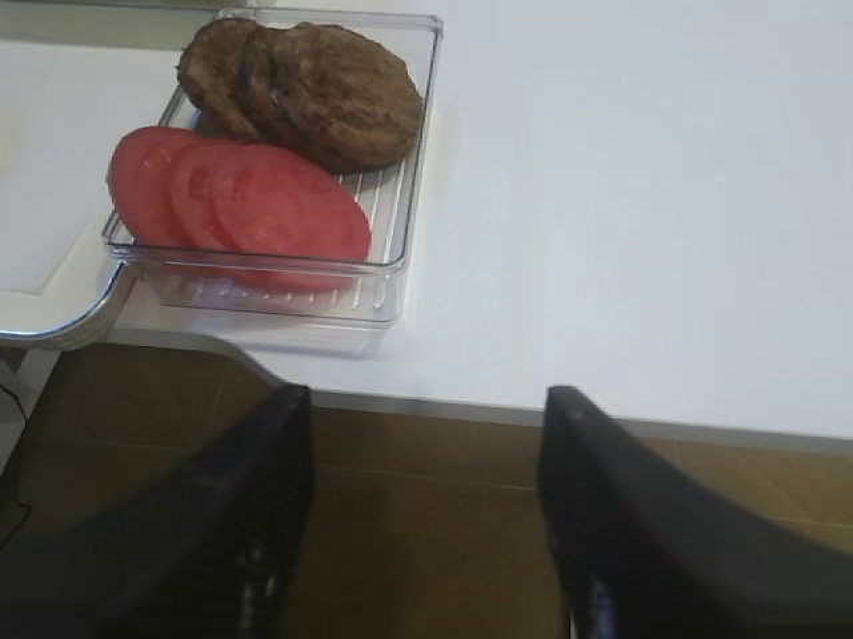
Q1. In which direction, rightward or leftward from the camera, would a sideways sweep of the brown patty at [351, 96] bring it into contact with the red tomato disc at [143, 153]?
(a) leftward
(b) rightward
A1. (a) leftward

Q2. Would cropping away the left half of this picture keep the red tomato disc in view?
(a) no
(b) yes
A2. (a) no

